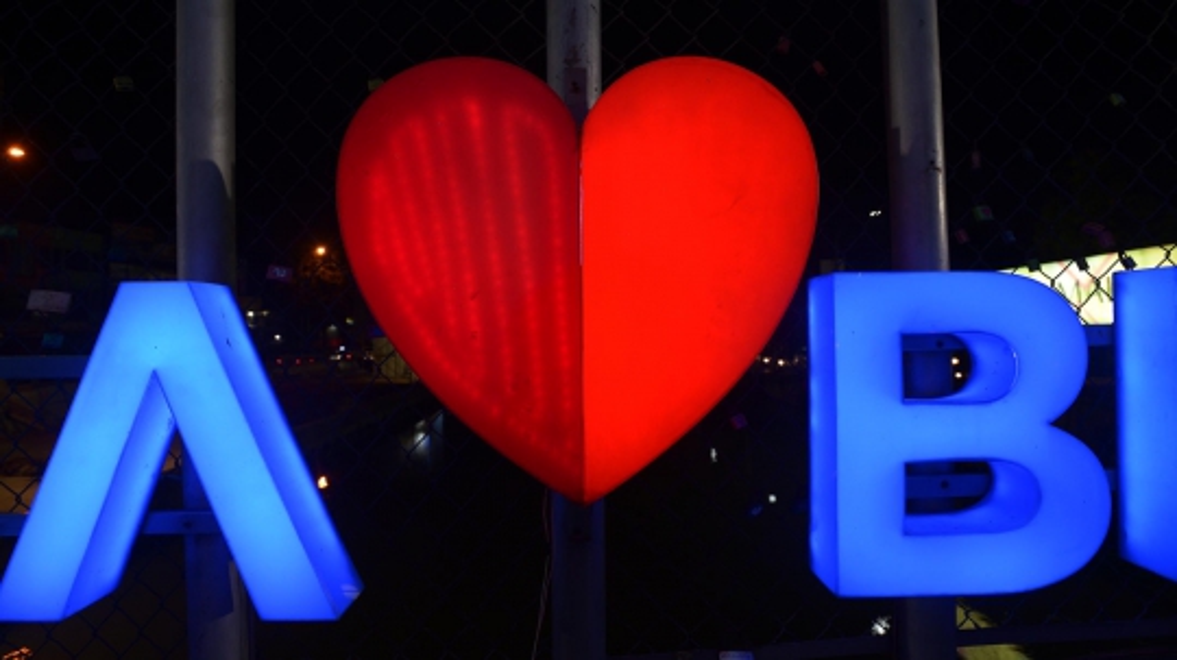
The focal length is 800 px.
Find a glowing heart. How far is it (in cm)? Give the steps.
Position in the image: (578, 249)
Edges: (343, 236), (805, 258)
Apparent span = √((805 - 343)² + (258 - 236)²) = 463 px
Actual span ≈ 84.2 cm
Distance from the camera = focal length × actual span / apparent span = 800 × 84.2 / 463 = 145.5 cm
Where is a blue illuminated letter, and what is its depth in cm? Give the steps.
Position in the image: (949, 430)
Edges: (914, 273), (979, 591)
Apparent span = √((979 - 914)² + (591 - 273)²) = 325 px
Actual span ≈ 63.0 cm
Distance from the camera = focal length × actual span / apparent span = 800 × 63.0 / 325 = 155.1 cm
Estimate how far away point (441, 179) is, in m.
1.465
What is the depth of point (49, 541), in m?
1.500
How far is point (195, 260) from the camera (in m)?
1.595
